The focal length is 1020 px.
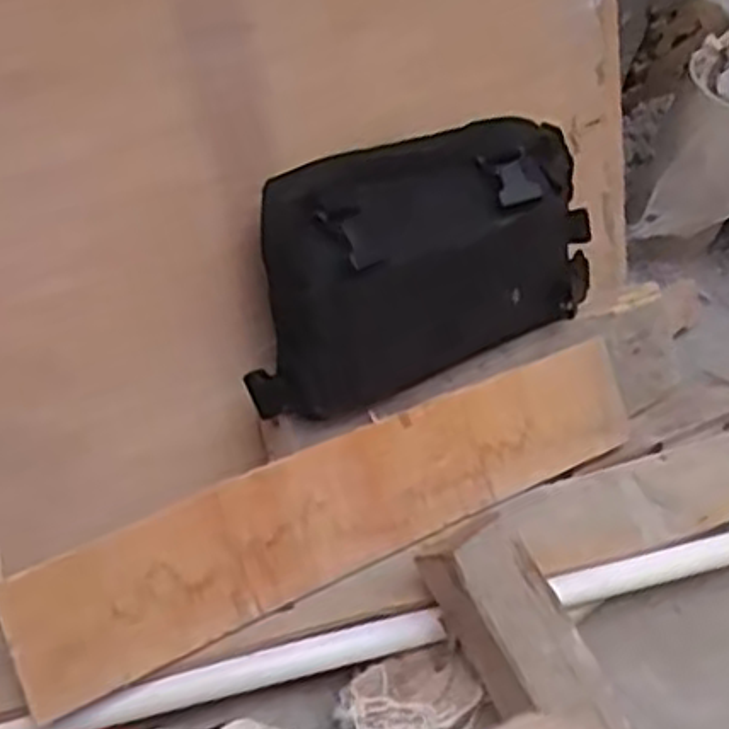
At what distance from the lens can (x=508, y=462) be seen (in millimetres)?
744

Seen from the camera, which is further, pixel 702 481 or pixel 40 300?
pixel 702 481

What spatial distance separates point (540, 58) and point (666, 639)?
0.43 meters

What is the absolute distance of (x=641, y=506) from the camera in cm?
75.5

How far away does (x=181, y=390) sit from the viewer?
2.218 feet

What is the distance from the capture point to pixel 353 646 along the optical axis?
690 millimetres

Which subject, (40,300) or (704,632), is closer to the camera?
(40,300)

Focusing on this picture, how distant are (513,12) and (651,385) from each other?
317mm

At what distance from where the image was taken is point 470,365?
0.75 m

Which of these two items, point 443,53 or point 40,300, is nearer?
point 40,300

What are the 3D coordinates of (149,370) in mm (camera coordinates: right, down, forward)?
(-140, 4, 665)

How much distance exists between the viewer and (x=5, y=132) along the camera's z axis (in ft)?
1.86

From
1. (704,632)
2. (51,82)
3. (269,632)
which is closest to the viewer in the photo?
(51,82)

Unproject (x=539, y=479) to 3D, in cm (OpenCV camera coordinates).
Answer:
(12.7, 8.3, 75.4)

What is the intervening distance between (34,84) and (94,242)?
10.4 centimetres

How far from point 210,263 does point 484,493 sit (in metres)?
0.25

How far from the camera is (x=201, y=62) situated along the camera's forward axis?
607mm

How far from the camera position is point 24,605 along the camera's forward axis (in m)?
0.60

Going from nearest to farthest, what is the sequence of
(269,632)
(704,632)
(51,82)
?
(51,82)
(269,632)
(704,632)

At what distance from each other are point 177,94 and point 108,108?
4.4 centimetres

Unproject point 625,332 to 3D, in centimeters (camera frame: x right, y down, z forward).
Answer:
(20.5, -2.5, 80.4)

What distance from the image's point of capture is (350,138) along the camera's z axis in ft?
2.25

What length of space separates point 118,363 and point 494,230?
0.26 meters
